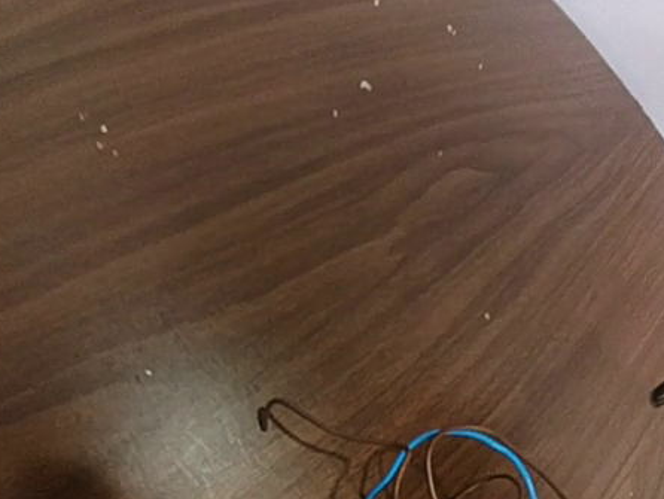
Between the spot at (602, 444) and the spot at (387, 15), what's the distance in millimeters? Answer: approximately 286 mm
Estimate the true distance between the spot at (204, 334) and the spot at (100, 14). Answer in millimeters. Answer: approximately 168 mm
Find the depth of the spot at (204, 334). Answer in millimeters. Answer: approximately 171 mm
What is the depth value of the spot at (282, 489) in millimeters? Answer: approximately 156 mm
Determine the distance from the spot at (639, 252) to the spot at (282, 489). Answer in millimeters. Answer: approximately 286 mm
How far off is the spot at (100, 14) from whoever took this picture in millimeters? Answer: approximately 215 mm
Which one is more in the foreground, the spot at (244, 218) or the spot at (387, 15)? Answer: the spot at (244, 218)
